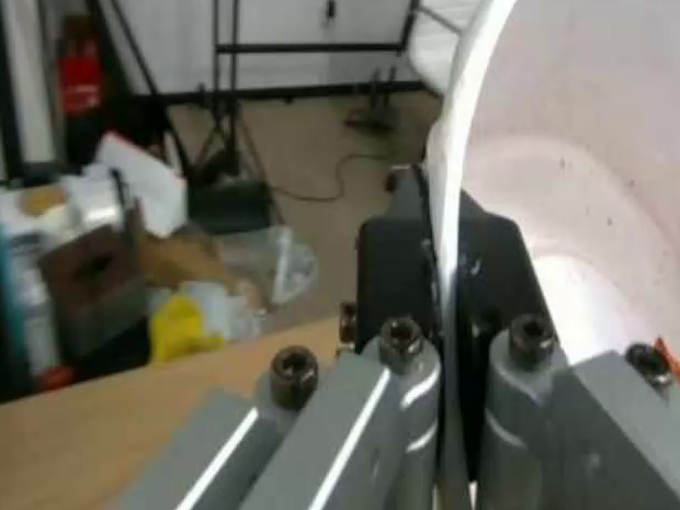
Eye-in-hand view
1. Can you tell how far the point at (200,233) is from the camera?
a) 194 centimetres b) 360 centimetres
a)
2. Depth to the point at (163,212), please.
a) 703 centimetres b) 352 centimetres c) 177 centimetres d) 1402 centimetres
c)
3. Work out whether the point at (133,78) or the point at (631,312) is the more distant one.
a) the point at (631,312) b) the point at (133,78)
b)
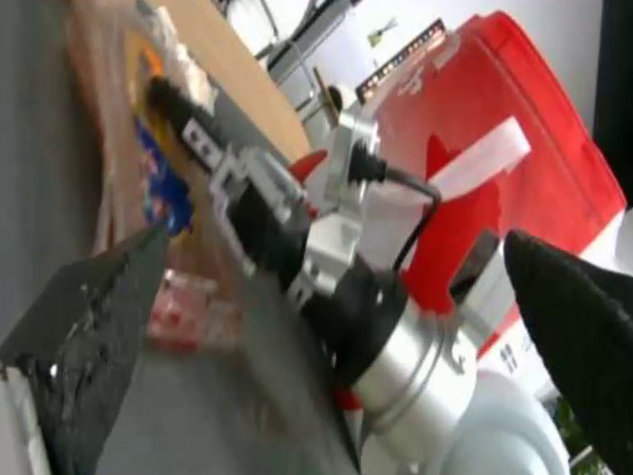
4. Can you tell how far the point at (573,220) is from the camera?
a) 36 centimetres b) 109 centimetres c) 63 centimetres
a)
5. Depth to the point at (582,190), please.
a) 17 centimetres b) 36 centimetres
b)
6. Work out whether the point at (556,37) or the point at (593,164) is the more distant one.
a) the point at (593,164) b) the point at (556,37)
b)
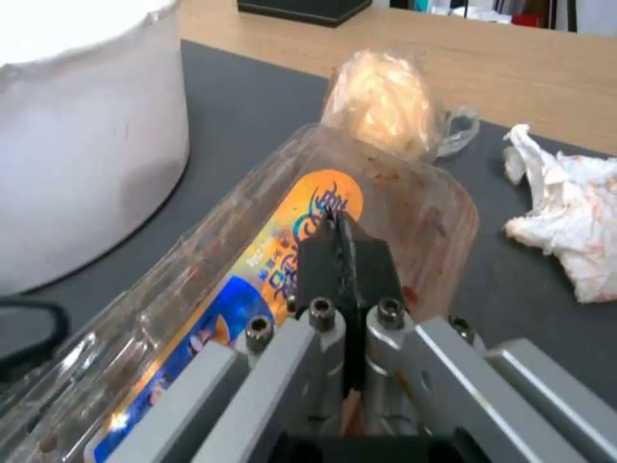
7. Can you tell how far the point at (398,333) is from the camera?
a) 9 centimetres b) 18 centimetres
a)
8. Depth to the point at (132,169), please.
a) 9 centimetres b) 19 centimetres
b)
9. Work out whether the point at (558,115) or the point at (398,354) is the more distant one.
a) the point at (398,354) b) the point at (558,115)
b)
